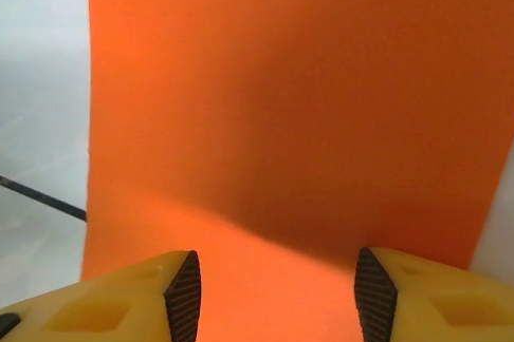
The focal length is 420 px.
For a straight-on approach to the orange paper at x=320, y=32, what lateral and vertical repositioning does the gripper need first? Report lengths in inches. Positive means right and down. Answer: (0.3, -1.9)
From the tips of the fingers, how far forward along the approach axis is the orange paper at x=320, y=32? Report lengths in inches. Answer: 0.8
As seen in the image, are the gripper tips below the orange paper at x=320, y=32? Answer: yes
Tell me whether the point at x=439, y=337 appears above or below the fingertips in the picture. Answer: below
